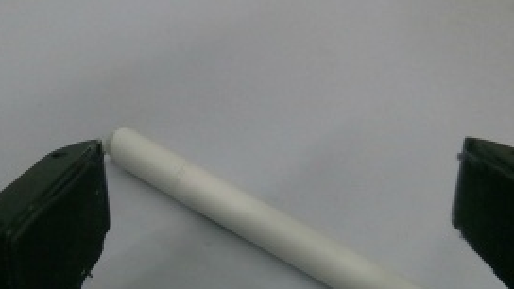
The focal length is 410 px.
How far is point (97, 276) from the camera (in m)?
0.124
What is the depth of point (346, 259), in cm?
12.1
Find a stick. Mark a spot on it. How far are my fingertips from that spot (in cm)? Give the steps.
Where the fingertips would meet: pixel (273, 161), depth: about 11.4 cm
Stick: pixel (291, 242), depth: about 12.3 cm
Ahead = object depth - fingertip depth = 12.3 - 11.4 = 0.9 cm
Right of the fingertips: about 0.6 cm
Down from the fingertips: about 2.5 cm
Total distance = sqrt(ahead^2 + right^2 + down^2) = sqrt(0.9^2 + 0.6^2 + 2.5^2) = 2.7 cm
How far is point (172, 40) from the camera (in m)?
0.175
